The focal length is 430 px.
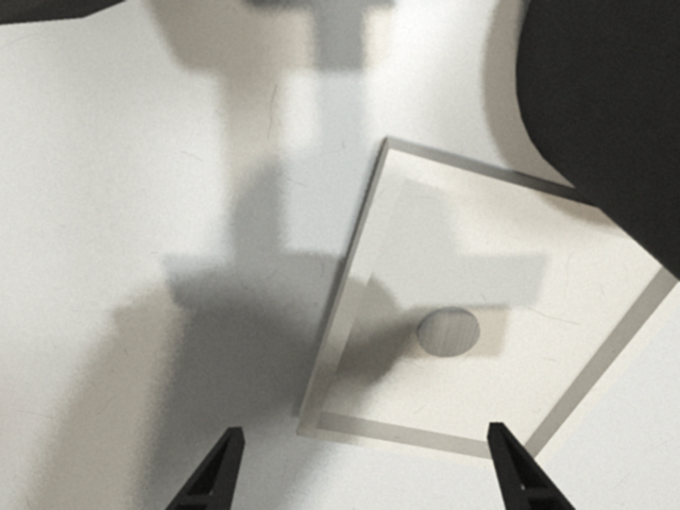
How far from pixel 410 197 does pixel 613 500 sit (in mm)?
207

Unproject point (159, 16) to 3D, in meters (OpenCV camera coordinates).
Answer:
(-0.045, -0.060, 0.110)

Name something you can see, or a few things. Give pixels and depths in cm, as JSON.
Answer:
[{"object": "tray", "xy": [519, 294], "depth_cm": 14.6}, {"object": "coin", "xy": [448, 332], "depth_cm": 15.3}]

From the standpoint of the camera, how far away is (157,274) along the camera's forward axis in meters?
0.151

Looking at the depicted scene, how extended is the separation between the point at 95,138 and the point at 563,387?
18.7 cm

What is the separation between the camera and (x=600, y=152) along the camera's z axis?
0.244 ft

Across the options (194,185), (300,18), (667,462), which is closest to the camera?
(300,18)

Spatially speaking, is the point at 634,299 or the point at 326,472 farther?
the point at 326,472

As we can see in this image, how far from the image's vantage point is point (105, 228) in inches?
5.62

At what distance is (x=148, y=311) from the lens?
0.525 ft

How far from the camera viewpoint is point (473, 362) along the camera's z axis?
0.536ft

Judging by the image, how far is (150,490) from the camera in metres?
0.221

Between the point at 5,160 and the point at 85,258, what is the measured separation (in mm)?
36

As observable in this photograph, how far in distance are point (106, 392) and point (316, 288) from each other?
104 mm

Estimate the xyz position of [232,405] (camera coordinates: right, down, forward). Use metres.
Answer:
(-0.046, 0.064, 0.185)

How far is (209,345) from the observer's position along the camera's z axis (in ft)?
0.551

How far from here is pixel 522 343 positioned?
0.517ft

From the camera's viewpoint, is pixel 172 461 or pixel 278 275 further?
pixel 172 461
